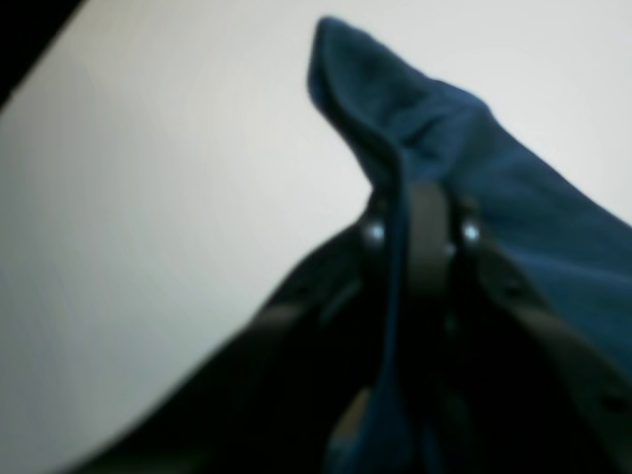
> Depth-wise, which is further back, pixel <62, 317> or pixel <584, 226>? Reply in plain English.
Depth comparison of pixel <62, 317> and pixel <584, 226>: the farther is pixel <62, 317>.
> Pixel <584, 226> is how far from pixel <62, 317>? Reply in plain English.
In the real scene, pixel <62, 317> and pixel <584, 226> are separated by 222 millimeters, point to point.
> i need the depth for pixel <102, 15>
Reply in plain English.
Looking through the camera, pixel <102, 15> is about 319 millimeters away.
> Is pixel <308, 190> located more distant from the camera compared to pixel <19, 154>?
no
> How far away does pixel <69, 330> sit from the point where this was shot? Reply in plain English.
The photo places pixel <69, 330> at a depth of 225 millimeters.
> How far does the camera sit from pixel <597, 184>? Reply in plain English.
The camera depth at pixel <597, 184> is 198 millimeters.
